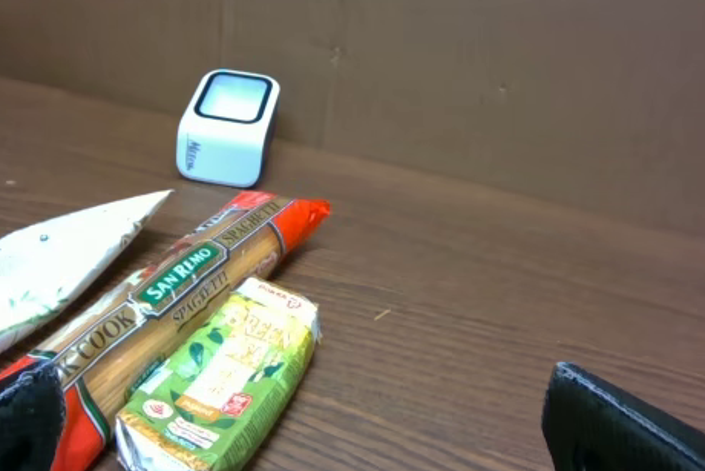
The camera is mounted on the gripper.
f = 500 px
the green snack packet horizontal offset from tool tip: 5 cm to the left
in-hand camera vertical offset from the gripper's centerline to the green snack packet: 13 cm down
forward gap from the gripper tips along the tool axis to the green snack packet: 11 cm
